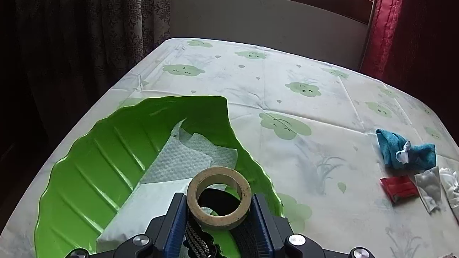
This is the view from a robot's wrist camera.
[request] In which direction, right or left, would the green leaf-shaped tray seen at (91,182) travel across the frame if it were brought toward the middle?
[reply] right
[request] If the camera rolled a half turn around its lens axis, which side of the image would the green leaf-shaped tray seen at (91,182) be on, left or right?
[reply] right
